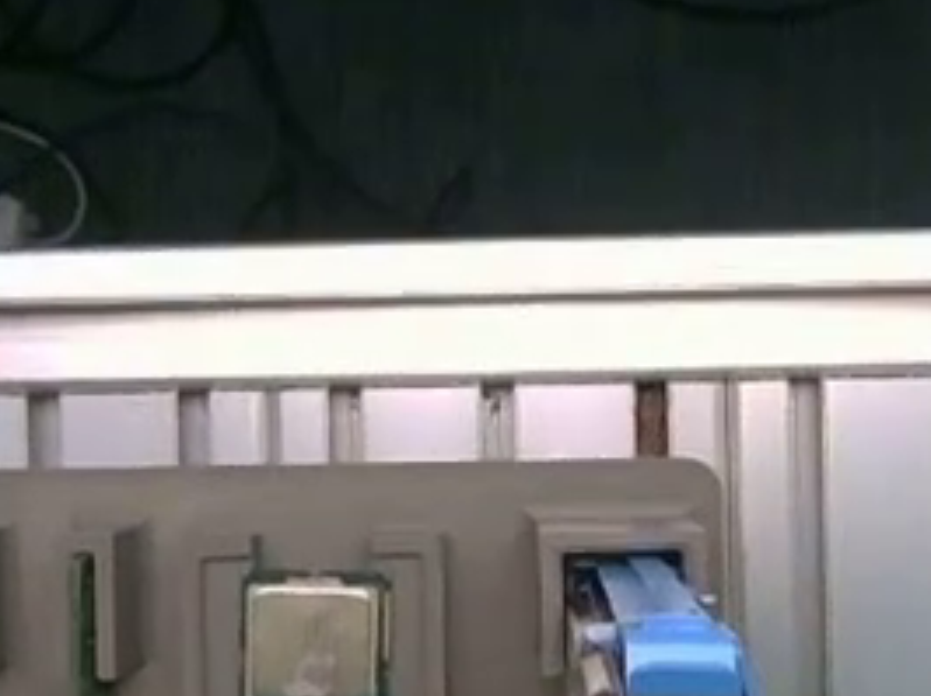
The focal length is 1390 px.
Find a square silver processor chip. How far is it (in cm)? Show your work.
Location: (316, 631)
Opposite edges: (243, 648), (383, 648)
Size in pixels = 383 - 243 = 140 px
Real size ≈ 3.4 cm
Depth = focal length * real size / size in pixels = 1390 * 3.4 / 140 = 33.8 cm
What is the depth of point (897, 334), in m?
0.358
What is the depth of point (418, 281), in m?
0.359
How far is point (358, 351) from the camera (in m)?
0.360
